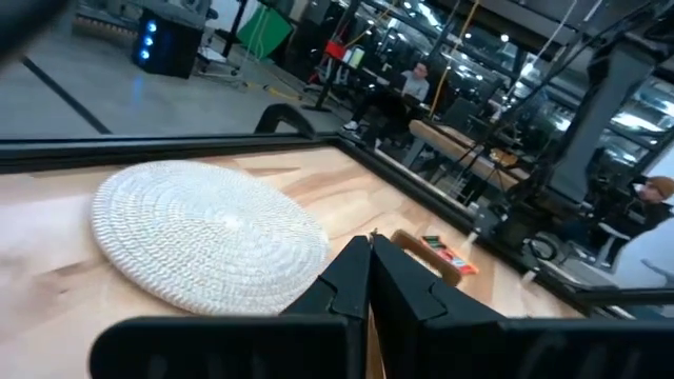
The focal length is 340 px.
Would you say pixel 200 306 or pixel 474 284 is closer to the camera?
pixel 200 306

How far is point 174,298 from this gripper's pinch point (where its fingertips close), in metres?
0.150

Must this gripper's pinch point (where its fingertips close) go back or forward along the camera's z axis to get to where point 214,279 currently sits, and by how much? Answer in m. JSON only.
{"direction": "forward", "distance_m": 0.121}

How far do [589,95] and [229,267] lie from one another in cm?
62.5

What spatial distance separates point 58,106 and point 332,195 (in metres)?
2.010

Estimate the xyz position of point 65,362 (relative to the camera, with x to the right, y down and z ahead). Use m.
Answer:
(-0.125, 0.078, 0.155)

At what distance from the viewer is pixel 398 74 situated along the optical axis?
11.425ft

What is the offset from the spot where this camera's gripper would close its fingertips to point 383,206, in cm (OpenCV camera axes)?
(5.9, 0.3, 41.7)

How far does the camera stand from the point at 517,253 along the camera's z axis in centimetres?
57.3

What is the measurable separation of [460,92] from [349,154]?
3.228 metres

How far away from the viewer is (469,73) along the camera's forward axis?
3.504 metres

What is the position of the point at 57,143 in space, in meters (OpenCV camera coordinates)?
(-0.214, -0.037, 0.257)

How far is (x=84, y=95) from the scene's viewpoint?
2.002 m

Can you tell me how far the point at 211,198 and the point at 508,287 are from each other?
1.366ft

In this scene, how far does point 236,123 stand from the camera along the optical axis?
2789mm

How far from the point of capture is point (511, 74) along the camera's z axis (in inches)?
141.12

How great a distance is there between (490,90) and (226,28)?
113.40 inches

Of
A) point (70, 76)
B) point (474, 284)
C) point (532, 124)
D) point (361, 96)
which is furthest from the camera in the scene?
point (361, 96)

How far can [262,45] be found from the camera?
3.950 m

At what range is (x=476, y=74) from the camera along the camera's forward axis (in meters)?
3.493

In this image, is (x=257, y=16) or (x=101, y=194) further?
(x=257, y=16)

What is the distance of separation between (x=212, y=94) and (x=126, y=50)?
822mm

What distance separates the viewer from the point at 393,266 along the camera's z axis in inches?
3.20

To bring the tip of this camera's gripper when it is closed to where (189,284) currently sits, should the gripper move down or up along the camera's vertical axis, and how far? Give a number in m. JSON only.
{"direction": "down", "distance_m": 0.040}

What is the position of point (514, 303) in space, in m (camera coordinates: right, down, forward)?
(0.232, 0.147, 0.448)

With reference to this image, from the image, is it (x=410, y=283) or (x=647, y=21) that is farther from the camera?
(x=647, y=21)

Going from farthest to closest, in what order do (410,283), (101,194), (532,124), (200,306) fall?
(532,124) > (101,194) > (200,306) > (410,283)
